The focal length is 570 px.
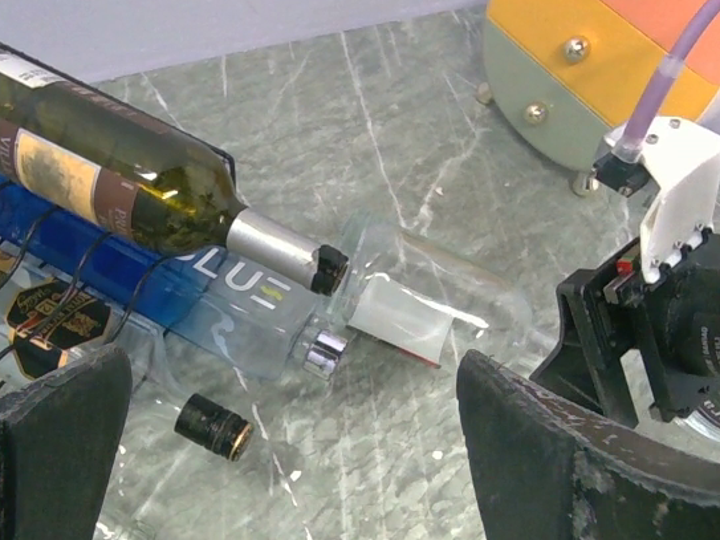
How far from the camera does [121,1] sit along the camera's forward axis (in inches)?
21.13

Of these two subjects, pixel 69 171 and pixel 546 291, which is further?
pixel 546 291

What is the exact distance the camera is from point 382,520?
1.362 feet

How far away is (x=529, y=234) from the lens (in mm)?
585

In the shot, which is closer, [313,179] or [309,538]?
[309,538]

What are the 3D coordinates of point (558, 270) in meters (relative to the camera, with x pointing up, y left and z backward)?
(0.000, -0.191, -0.569)

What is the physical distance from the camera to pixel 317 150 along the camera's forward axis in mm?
590

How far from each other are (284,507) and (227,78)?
0.446m

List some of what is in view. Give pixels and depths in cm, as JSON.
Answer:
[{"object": "dark green wine bottle", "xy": [100, 166], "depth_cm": 32.1}, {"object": "blue bottle", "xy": [192, 291], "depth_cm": 40.0}]

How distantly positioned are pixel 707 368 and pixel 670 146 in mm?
110

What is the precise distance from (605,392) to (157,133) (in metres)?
0.294

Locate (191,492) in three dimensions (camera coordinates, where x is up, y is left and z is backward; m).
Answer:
(-0.160, 0.122, -0.398)

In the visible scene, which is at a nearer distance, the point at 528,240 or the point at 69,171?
the point at 69,171

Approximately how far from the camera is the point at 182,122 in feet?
1.892

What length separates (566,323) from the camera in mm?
318

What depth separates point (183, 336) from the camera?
421mm

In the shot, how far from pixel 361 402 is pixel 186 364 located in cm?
14.4

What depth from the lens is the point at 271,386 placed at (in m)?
0.452
